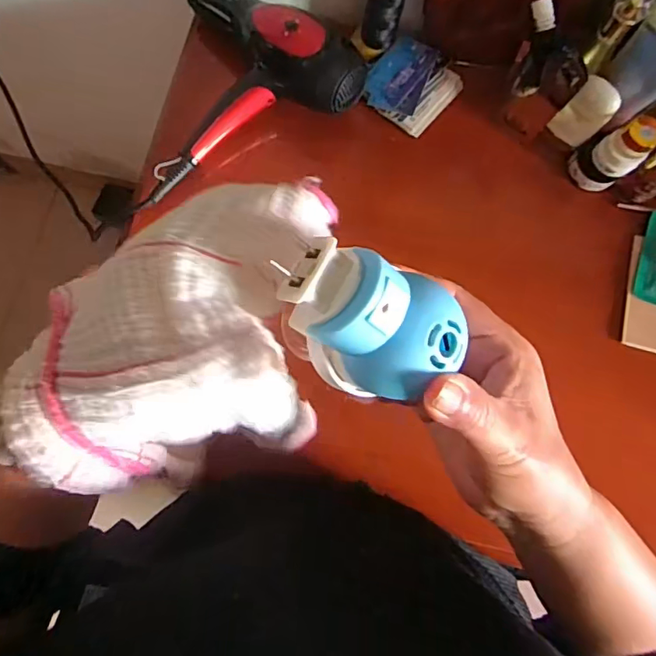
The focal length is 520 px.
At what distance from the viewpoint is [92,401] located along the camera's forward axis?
201mm

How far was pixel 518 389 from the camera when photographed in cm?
23.9

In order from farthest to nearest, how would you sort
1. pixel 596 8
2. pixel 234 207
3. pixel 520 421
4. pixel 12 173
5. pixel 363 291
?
pixel 12 173, pixel 596 8, pixel 520 421, pixel 234 207, pixel 363 291

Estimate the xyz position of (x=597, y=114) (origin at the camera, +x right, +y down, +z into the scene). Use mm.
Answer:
(267, -215, 520)

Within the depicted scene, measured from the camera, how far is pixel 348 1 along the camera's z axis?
23.13 inches

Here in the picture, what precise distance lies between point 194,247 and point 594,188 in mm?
531

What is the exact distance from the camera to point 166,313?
0.196 m

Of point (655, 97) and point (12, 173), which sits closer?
point (655, 97)

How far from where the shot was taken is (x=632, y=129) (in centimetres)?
51.1

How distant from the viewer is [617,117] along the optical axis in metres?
0.526

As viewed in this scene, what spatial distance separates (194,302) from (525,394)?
150mm

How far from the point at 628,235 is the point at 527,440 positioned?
0.453m

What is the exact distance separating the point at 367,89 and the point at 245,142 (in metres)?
0.152

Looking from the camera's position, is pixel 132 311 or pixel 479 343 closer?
pixel 132 311

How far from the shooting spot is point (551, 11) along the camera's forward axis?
484 millimetres

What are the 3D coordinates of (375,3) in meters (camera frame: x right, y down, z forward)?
(0.050, -0.348, 0.533)

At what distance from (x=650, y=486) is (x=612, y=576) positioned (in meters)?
0.389

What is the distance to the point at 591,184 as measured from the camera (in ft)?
1.924

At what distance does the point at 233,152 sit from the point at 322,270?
1.463ft

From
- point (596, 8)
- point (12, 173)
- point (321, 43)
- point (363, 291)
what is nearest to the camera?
point (363, 291)

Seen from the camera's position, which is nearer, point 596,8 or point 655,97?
point 655,97

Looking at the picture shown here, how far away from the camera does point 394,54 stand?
58.3cm

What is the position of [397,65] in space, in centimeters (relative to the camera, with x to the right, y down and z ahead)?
(7.8, -30.2, 57.9)
